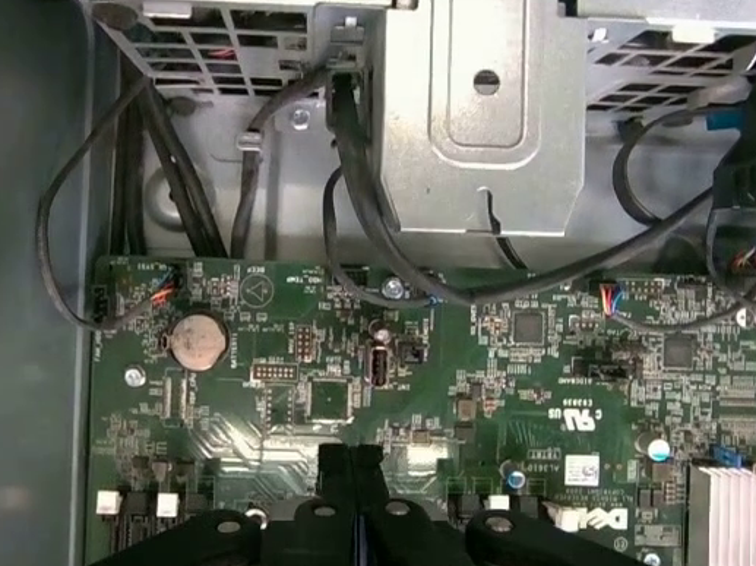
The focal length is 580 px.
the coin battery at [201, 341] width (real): 0.8 in
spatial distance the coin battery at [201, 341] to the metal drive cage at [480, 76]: 5.1 in
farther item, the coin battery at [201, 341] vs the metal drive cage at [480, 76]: the coin battery
